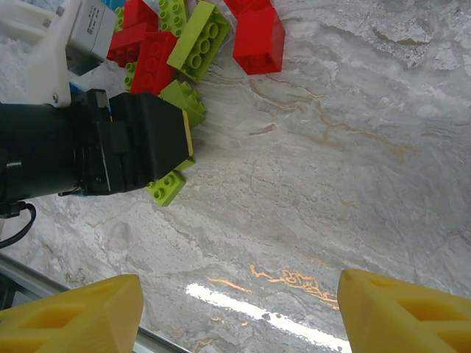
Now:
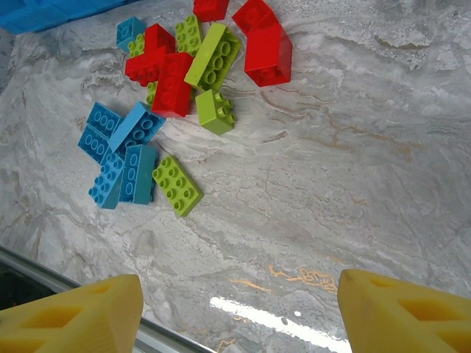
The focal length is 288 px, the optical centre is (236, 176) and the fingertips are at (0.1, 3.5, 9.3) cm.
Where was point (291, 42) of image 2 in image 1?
[284, 28]
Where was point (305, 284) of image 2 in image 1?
[288, 286]
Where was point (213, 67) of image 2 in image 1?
[199, 50]
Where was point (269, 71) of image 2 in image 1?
[259, 58]
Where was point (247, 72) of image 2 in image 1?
[236, 58]
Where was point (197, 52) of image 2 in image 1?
[182, 32]
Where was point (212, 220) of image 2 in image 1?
[192, 215]
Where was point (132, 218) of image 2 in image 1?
[106, 209]
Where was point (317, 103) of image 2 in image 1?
[309, 96]
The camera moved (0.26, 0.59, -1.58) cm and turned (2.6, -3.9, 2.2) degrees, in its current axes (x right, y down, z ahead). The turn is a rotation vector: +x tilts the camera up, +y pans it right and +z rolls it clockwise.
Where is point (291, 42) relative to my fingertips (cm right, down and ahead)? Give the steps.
Same point in image 1: (284, 28)
Lens distortion: small
Corrected for the turn = (284, 28) rotated by (-2.6, 3.9, -2.2) degrees = (298, 40)
Parallax in x = 298 - 291 = 7 px, too small to triangulate
Depth by eye ≈ 25.9 cm
Right of the camera ≈ 4.9 cm
Down from the camera ≈ -12.2 cm
Offset = (right, down, depth) - fingertips = (4.9, -12.2, 25.9) - (0.1, 3.5, 9.3) = (4.8, -15.7, 16.6) cm
If I closed now, would that point be between the fingertips? no
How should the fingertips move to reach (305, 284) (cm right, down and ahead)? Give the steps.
Same point in image 1: (288, 286)
Lens distortion: small
Corrected for the turn = (288, 286) rotated by (-2.6, 3.9, -2.2) degrees = (314, 301)
Parallax in y = 301 - 284 = 17 px
Pixels from centre = 301 - 176 = 125 px
Depth = (focal length × move down - pixels from centre × move ahead) / parallax = (288 × 0.59 - 125 × (-1.58)) / 17 = (169.92 - (-197.5)) / 17 = 367.42 / 17 = 21.6 cm
Right of the camera = (x - centre x) × depth / focal length = (305 - 236) × 21.6 / 288 = 5.2 cm
Down from the camera = (y - centre y) × depth / focal length = (284 - 176) × 21.6 / 288 = 8.1 cm
Offset = (right, down, depth) - fingertips = (5.2, 8.1, 21.6) - (0.1, 3.5, 9.3) = (5.1, 4.6, 12.3) cm
If I closed now, would that point be between the fingertips? no
